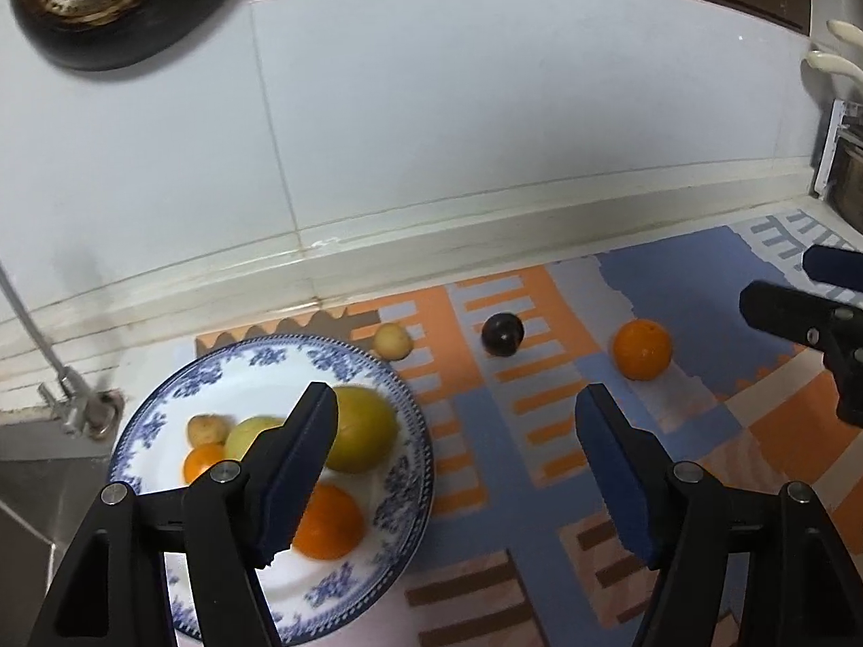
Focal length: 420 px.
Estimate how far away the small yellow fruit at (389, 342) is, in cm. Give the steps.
True size ≈ 2.8 cm
Endpoints: (372, 342), (414, 342)
Apparent size = 414 - 372 = 42 px
Depth = focal length × true size / apparent size = 420 × 2.8 / 42 = 28.0 cm
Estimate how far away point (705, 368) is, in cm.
25.1
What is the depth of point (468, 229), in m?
0.344
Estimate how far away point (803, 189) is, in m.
0.466
